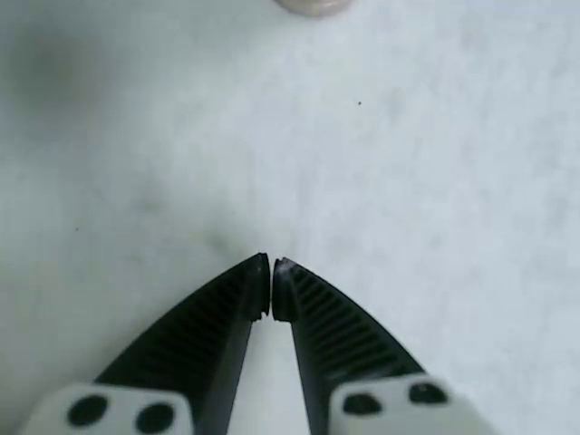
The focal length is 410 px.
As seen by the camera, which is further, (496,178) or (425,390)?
(496,178)

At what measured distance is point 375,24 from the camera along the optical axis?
15.1 centimetres

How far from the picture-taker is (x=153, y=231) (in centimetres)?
14.2

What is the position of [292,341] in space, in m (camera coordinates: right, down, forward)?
(0.002, 0.044, 0.139)

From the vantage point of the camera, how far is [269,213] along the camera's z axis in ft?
0.468

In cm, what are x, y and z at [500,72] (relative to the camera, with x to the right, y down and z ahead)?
(7.9, -5.1, 15.2)

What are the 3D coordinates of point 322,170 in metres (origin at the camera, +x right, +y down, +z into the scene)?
(0.013, -0.015, 0.146)

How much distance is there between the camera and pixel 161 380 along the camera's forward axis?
0.278 feet

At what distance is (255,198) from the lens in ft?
0.468

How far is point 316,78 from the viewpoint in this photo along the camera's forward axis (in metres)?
0.146

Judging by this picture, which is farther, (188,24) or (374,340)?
(188,24)

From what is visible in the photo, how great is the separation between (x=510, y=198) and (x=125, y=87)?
143 millimetres

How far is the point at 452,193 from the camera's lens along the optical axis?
0.148 metres

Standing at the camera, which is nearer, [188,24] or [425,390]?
[425,390]

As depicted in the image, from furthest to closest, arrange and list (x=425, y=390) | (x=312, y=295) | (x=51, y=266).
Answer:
(x=51, y=266)
(x=312, y=295)
(x=425, y=390)

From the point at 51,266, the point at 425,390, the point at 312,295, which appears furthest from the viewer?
the point at 51,266

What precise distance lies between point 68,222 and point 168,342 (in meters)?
0.071

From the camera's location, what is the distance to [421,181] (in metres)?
0.148

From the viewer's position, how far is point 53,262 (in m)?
0.140

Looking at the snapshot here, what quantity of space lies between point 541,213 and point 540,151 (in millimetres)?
22

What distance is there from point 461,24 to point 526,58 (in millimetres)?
27

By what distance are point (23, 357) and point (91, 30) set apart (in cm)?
11.5

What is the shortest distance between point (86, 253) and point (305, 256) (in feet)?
0.246
